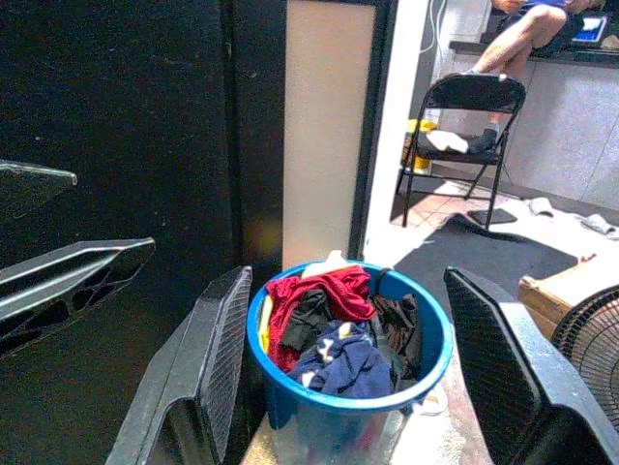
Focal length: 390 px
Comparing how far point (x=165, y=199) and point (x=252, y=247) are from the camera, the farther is point (x=252, y=247).
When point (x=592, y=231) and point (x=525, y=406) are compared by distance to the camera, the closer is point (x=525, y=406).
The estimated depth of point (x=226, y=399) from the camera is three inches.
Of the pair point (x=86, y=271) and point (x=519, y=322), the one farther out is point (x=86, y=271).
